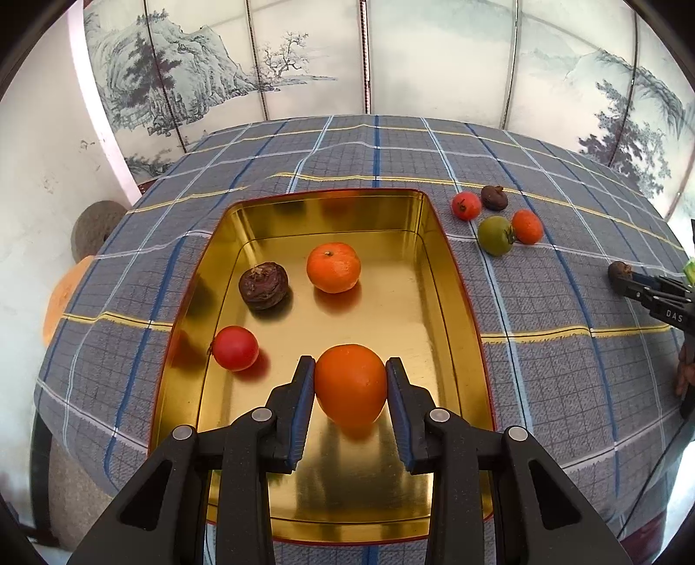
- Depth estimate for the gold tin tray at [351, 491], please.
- I'd say 0.127 metres.
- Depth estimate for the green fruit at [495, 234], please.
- I'd say 0.208 metres.
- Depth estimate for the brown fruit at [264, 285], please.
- I'd say 0.192 metres.
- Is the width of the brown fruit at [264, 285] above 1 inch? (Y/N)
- Y.
